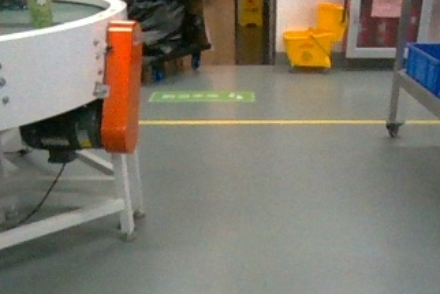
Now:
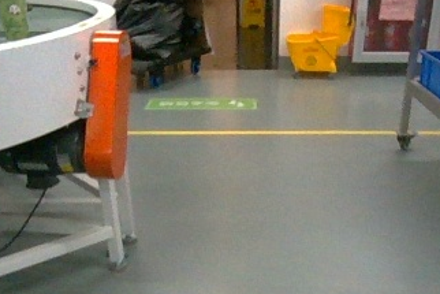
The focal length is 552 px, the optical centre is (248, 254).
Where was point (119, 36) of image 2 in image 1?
[132, 26]
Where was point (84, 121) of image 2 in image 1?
[101, 101]
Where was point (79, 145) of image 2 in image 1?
[97, 123]
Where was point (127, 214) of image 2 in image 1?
[137, 190]
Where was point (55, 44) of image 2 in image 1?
[77, 32]
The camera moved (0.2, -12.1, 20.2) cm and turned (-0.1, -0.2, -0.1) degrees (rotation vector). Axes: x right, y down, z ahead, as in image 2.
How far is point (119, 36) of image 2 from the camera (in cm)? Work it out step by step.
In image 1: (132, 26)
Lens distortion: small
Corrected for the turn = (132, 26) rotated by (0.1, 0.2, 0.1) degrees = (134, 25)
Disparity in x = 134 - 119 = 15 px
Pixels from centre = 134 - 248 = -114 px
Depth = (focal length * move right - pixels from centre * move ahead) / disparity = (552 * 0.2 - (-114) * 20.2) / 15 = (110.4 - (-2302.8)) / 15 = 2413.2 / 15 = 160.9 cm
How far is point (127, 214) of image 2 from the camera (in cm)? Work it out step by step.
In image 1: (137, 190)
Lens distortion: small
Corrected for the turn = (137, 190) rotated by (0.1, 0.2, 0.1) degrees = (139, 189)
Disparity in y = 189 - 214 = -25 px
Pixels from centre = 189 - 254 = -65 px
Depth = (focal length * move down - pixels from centre * move ahead) / disparity = (552 * (-12.1) - (-65) * 20.2) / (-25) = (-6679.2 - (-1313)) / (-25) = -5366.2 / (-25) = 214.6 cm
